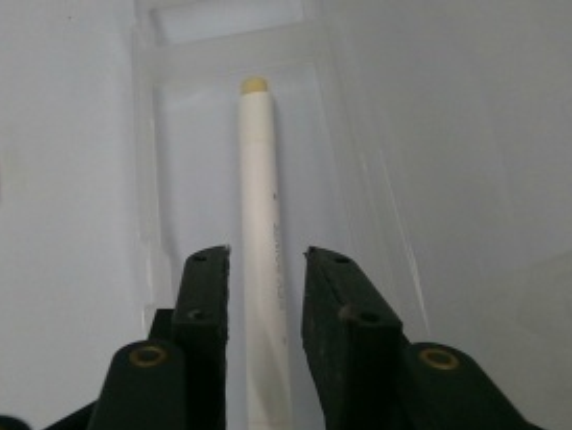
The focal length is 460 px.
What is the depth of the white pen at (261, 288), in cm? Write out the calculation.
Real size ≈ 1.2 cm
Edge pixels: (245, 289), (282, 288)
Size in pixels = √((282 − 245)² + (289 − 288)²) = 37 px
Distance from the camera = focal length × real size ÷ size in pixels = 460 × 1.2 ÷ 37 = 14.9 cm
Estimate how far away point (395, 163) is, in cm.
16.2
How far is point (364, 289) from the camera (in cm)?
8.2
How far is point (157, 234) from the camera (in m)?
0.164
